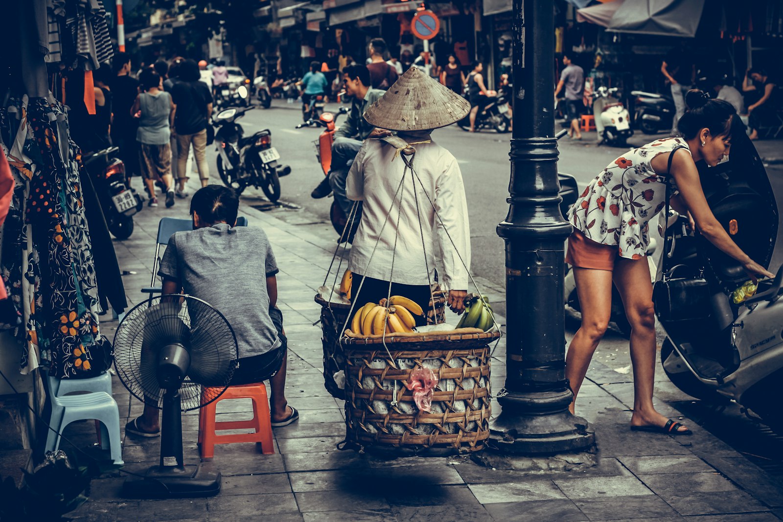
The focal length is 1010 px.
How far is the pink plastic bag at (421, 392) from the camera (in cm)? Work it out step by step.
Endpoints: (423, 366), (423, 411)
Physical size ≈ 17.6 cm
Size in pixels = 411 − 366 = 45 px
Depth = focal length × physical size / size in pixels = 1010 × 17.6 / 45 = 395.0 cm
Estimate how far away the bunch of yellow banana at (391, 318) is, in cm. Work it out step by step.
Endpoints: (351, 320), (423, 313)
Physical size ≈ 31.2 cm
Size in pixels = √((423 − 351)² + (320 − 313)²) = 72 px
Depth = focal length × physical size / size in pixels = 1010 × 31.2 / 72 = 437.7 cm
